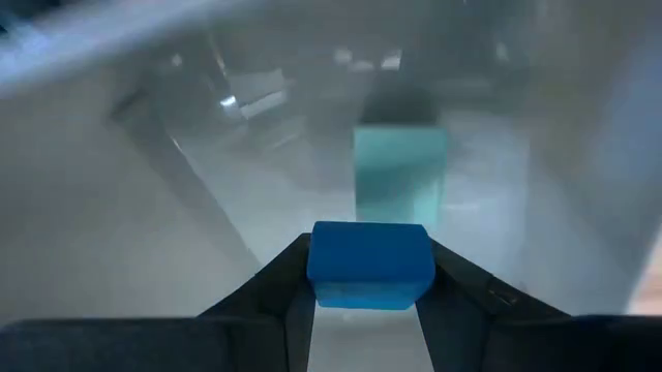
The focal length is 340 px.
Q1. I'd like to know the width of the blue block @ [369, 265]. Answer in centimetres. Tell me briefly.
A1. The blue block @ [369, 265] measures 3.0 cm across.

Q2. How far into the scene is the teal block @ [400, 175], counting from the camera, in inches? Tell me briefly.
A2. From where the picture was taken, the teal block @ [400, 175] is about 4.3 in away.

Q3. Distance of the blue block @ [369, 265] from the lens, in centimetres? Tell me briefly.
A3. The blue block @ [369, 265] is at a depth of 8.0 cm.

